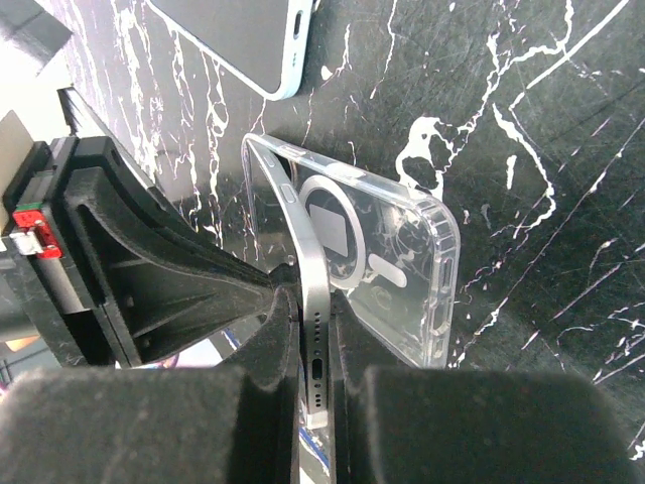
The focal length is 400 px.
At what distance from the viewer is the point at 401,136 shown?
0.154 metres

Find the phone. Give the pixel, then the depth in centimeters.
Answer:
(310, 293), 10.5 centimeters

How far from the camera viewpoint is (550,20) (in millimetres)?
104

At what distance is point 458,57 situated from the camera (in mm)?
126

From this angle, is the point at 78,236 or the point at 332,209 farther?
the point at 332,209

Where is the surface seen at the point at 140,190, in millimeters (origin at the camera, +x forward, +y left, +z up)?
(183, 85, 26)

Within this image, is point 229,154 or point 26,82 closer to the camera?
point 26,82

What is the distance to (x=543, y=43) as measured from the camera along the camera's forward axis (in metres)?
0.107

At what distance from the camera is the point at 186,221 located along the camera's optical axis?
0.375 metres

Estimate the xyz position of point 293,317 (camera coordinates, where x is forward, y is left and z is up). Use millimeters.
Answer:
(112, 8, -20)

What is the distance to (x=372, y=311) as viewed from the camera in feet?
0.705

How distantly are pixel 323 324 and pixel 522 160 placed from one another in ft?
0.263

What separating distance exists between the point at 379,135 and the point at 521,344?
9.8 cm

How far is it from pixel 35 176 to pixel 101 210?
0.027 m

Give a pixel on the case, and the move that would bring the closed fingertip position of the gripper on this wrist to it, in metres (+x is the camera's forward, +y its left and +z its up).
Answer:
(398, 252), offset (0.031, -0.036, 0.017)

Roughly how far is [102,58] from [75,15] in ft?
0.228

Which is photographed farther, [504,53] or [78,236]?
[78,236]

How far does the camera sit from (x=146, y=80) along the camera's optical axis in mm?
328

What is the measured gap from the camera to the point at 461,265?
6.10 inches
